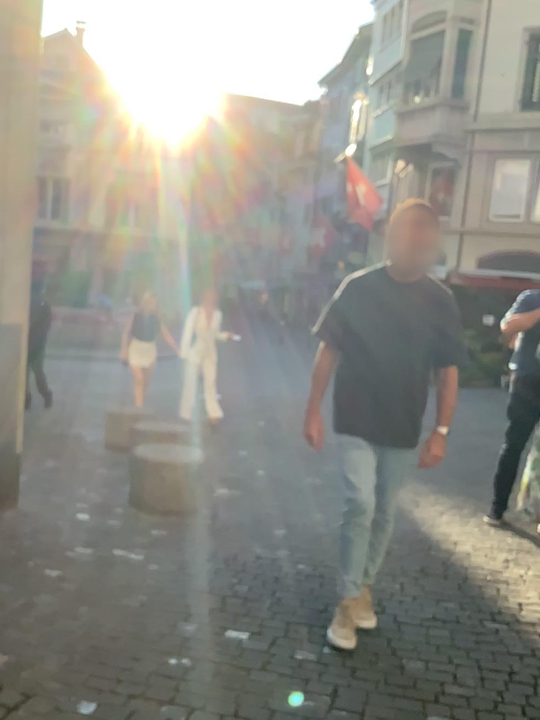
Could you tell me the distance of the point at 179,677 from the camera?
3.10m

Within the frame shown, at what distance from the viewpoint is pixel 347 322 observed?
3.76 meters

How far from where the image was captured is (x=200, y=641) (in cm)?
347

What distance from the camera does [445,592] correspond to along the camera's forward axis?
14.5 feet

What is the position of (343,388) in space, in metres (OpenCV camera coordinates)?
(0.31, 0.12, 3.80)

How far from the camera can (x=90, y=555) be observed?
4.37 meters

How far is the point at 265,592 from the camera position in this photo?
4.19 meters

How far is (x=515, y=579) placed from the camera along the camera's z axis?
4.76 meters

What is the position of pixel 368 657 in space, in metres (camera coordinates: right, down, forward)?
(0.39, 1.18, 3.48)

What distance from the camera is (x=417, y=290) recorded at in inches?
150

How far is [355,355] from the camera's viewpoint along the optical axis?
377cm
